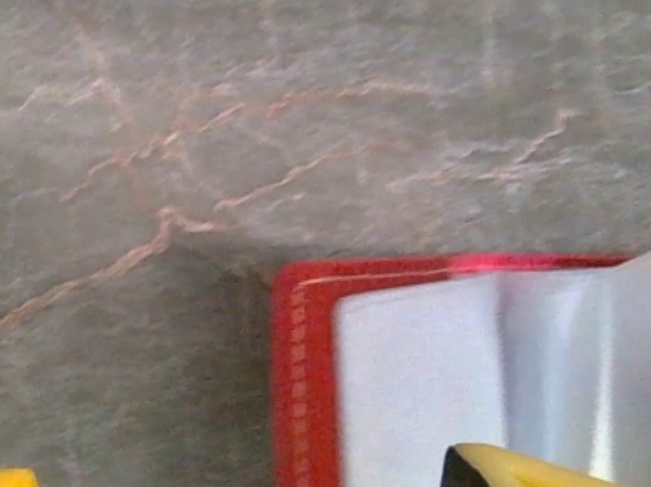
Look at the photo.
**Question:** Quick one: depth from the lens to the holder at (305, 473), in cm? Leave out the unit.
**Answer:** 15.0

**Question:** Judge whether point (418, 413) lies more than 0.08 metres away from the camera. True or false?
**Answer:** True.

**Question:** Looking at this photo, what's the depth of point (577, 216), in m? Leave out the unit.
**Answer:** 0.194

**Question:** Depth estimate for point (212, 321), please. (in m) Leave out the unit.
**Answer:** 0.148

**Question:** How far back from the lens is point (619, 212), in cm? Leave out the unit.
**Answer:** 20.0

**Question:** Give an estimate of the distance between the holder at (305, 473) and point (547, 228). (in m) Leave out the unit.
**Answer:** 0.088

